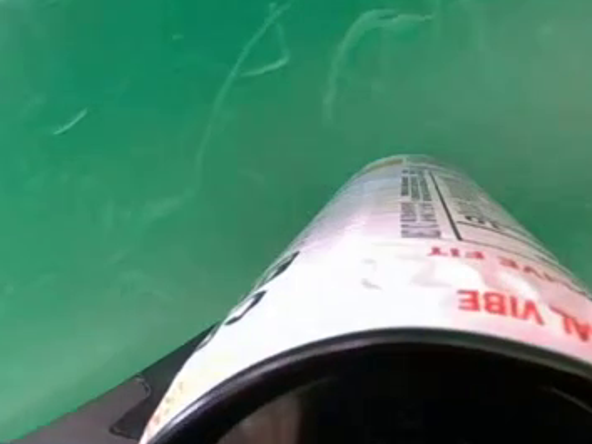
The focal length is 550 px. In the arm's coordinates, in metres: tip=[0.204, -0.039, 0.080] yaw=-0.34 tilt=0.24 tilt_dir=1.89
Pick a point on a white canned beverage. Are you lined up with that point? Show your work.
White canned beverage: pixel (422, 280)
Where the gripper would land: (422, 338)
Error right in the image ≈ 0.002 m
Error up in the image ≈ 0.020 m
Image right, in the arm's axes = (cos(yaw), sin(yaw)) = (cos(-0.34), sin(-0.34)) = (0.943, -0.333)
Image up, in the arm's axes = (-sin(yaw), cos(yaw)) = (0.333, 0.943)
Move = error right × image right + error up × image up = 0.002 × (0.943, -0.333) + 0.020 × (0.333, 0.943) = (0.009, 0.018) m
Target = tip + move = (0.204, -0.039) + (0.009, 0.018) = (0.213, -0.021) m
Distance to move = √(0.009² + 0.018²) = 0.02012 m
Lined up (within 0.02 m)? 0.02012 ≥ 0.02, so no
